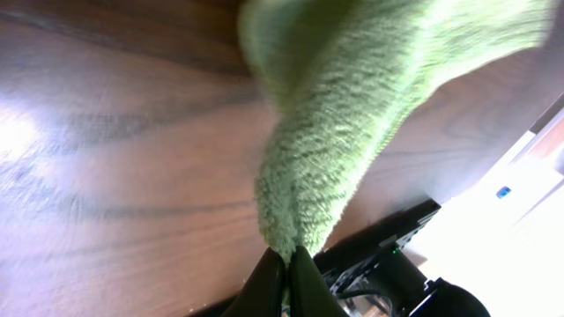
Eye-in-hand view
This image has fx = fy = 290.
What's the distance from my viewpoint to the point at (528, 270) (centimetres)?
280.6 cm

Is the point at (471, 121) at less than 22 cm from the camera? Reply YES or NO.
NO

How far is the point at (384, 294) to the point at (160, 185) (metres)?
0.355 m

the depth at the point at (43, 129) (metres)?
0.082 m

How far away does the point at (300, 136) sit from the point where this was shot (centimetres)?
11.1 cm

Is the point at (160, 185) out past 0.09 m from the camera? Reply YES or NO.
YES

